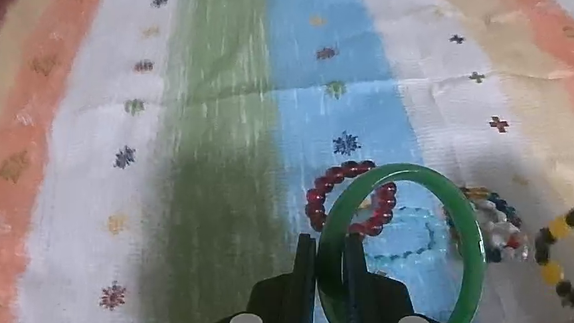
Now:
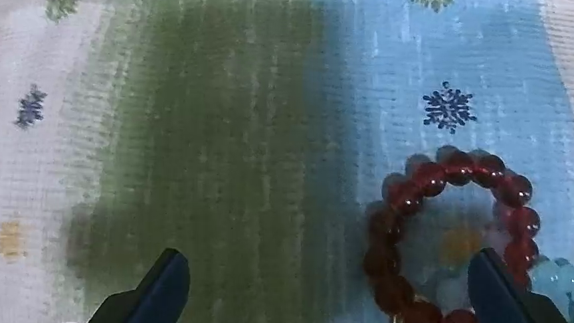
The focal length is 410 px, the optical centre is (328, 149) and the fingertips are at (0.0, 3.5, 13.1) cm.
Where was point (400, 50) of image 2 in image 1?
[319, 119]
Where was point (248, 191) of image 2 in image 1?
[249, 189]
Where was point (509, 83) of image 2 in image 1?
[379, 127]
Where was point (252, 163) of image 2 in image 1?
[249, 177]
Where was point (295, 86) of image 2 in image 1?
[267, 141]
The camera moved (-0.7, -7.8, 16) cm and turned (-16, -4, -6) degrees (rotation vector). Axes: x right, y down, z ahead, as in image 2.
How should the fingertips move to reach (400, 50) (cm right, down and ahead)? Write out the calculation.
Match in image 1: (319, 119)
Lens distortion: too large to triangulate
Depth ~ 17.3 cm
Right of the camera ~ 3.2 cm
Down from the camera ~ -4.3 cm
Offset = (right, down, depth) - fingertips = (3.2, -4.3, 17.3) - (0.0, 3.5, 13.1) = (3.2, -7.8, 4.2) cm
Between the fingers? no
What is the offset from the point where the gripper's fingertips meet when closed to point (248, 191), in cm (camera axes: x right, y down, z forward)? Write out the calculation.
Match in image 1: (249, 189)
Lens distortion: small
Corrected for the turn = (249, 189) rotated by (16, 4, 6) degrees = (280, 67)
Parallax in y = 67 - 191 = -124 px
Pixels from centre = 67 - 149 = -82 px
Depth = (focal length * move down - pixels from centre * move ahead) / parallax = (410 * (-7.8) - (-82) * 16) / (-124) = (-3198 - (-1312)) / (-124) = -1886 / (-124) = 15.2 cm
Right of the camera = (x - centre x) * depth / focal length = (248 - 328) * 15.2 / 410 = -3.0 cm
Down from the camera = (y - centre y) * depth / focal length = (191 - 149) * 15.2 / 410 = 1.6 cm
Offset = (right, down, depth) - fingertips = (-3.0, 1.6, 15.2) - (0.0, 3.5, 13.1) = (-3.0, -1.9, 2.1) cm
Between the fingers? no
